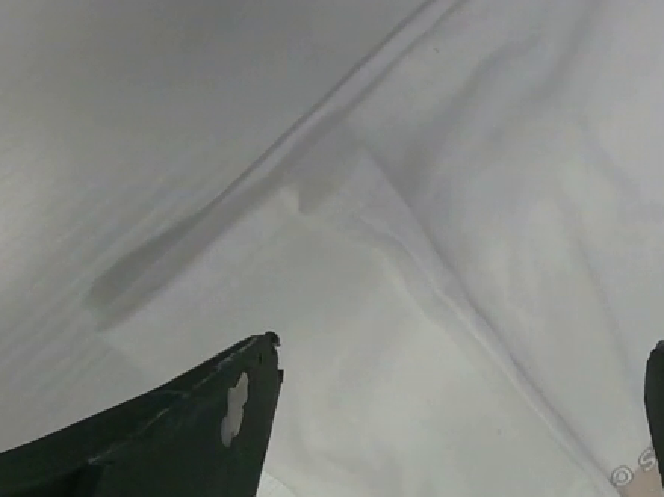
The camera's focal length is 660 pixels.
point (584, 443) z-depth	31 centimeters.
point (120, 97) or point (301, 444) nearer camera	Point (120, 97).
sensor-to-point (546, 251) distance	28 centimeters.
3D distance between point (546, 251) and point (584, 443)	11 centimeters.
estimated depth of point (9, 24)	22 centimeters.
